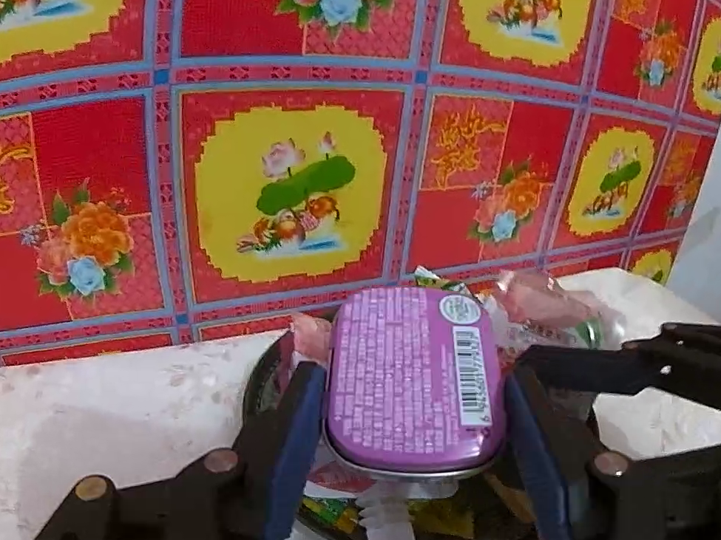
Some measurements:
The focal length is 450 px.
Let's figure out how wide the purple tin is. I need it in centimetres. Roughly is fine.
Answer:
5cm
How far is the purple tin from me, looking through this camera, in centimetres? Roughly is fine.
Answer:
11cm
